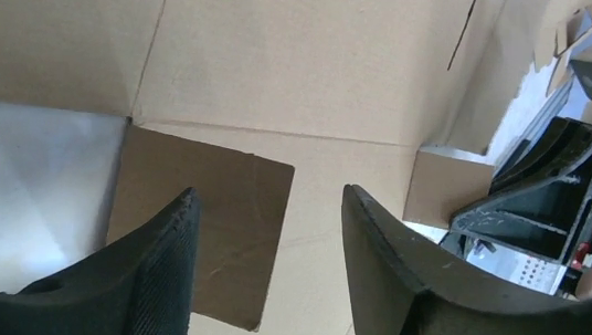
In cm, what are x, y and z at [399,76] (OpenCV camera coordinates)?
(6.5, -5.7, 30.1)

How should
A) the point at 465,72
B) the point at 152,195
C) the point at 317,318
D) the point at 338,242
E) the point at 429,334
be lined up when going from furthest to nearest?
the point at 465,72 > the point at 317,318 > the point at 338,242 > the point at 152,195 > the point at 429,334

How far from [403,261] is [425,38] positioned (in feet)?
0.820

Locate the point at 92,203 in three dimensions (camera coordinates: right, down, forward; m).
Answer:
(-0.069, 0.012, 0.160)

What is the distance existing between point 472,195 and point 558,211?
6.0 cm

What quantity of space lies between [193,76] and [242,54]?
25 millimetres

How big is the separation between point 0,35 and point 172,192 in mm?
68

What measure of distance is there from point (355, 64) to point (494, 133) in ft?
1.107

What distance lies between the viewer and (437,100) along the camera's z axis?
1.208 ft

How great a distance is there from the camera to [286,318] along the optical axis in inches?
12.30

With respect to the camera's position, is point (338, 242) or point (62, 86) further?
point (338, 242)

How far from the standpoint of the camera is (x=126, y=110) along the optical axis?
15.5 cm

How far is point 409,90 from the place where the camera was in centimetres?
32.0

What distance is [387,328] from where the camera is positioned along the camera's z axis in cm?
9.1

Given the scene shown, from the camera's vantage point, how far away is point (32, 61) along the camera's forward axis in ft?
0.410

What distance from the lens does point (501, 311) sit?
1.94 inches

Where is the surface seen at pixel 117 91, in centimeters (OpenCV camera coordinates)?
(-5.7, -2.4, 14.9)

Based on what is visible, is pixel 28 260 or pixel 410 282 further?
pixel 28 260

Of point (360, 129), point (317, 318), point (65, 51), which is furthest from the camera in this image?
point (317, 318)

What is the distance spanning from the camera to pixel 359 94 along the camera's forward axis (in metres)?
0.271

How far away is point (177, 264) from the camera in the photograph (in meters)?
0.108

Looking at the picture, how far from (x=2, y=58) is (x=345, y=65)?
0.166 m

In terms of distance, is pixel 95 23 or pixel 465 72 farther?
pixel 465 72
